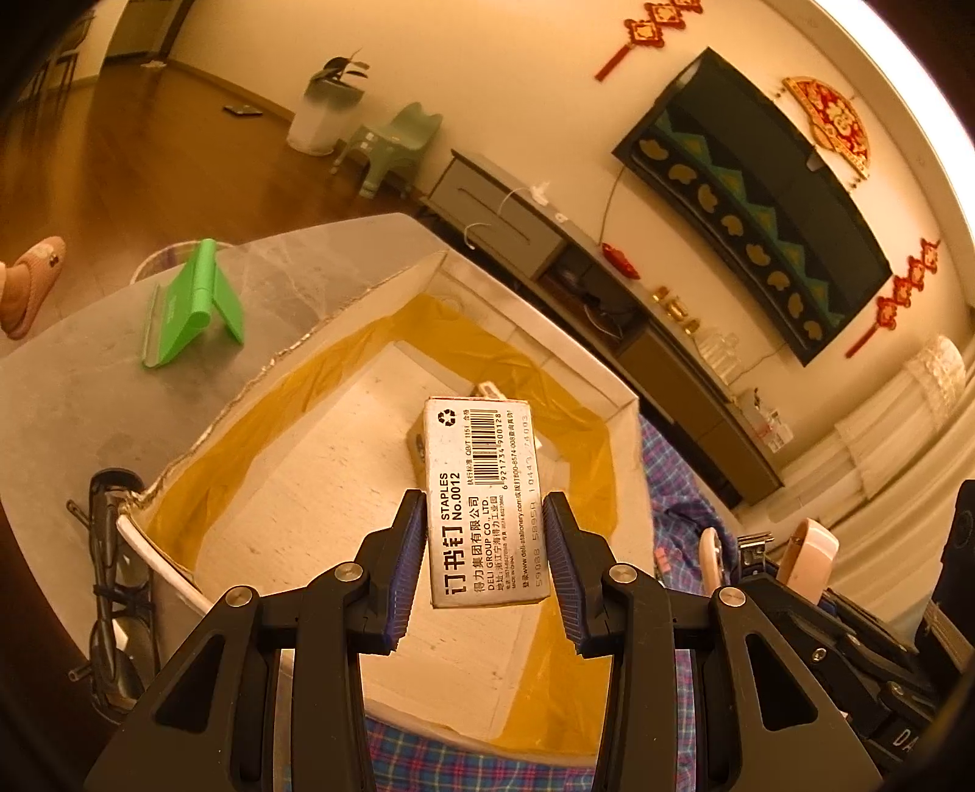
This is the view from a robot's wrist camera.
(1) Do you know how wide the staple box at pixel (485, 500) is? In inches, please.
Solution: roughly 1.4 in
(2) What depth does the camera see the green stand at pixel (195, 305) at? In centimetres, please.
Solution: The green stand at pixel (195, 305) sits about 19.3 cm away.
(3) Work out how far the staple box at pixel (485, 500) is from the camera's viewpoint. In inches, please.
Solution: 4.4 in from the camera.
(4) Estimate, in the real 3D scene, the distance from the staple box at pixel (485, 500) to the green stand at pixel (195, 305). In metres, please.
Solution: About 0.231 m, straight-line.
